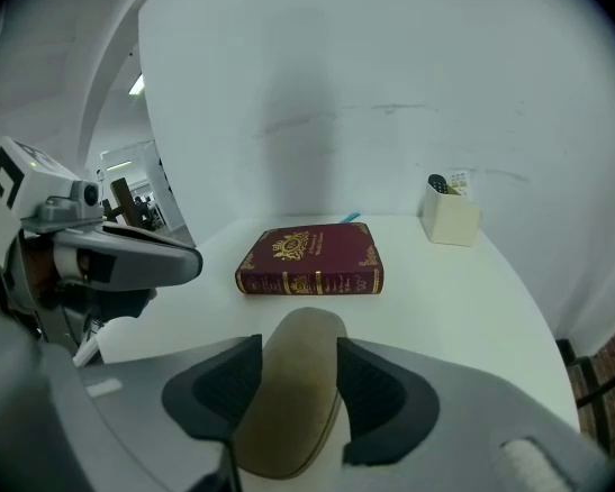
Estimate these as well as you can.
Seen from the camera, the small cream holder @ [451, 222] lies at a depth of 27.8 centimeters.
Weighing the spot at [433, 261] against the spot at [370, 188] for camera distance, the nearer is the spot at [433, 261].
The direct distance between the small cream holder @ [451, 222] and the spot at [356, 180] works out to 25.8 centimeters.
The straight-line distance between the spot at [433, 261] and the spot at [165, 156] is 106.2 centimeters.
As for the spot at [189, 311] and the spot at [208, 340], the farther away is the spot at [189, 311].
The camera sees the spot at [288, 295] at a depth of 25.7 centimeters.
